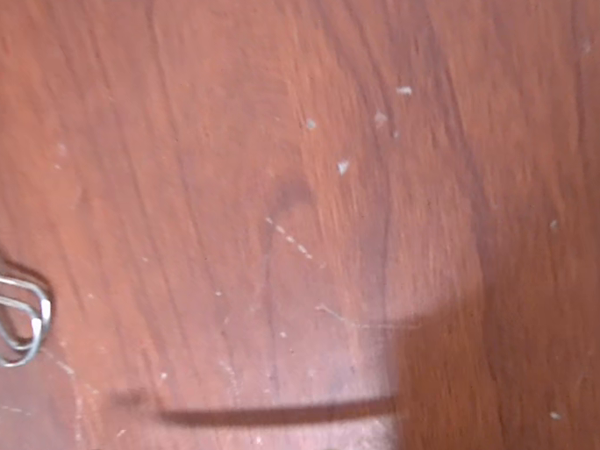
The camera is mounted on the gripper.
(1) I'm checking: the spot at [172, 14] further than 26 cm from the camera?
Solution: no
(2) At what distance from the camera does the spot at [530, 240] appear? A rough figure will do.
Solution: approx. 10 cm
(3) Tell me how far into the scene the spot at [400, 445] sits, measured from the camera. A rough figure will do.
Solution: approx. 11 cm
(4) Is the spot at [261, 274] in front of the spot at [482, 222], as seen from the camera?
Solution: no
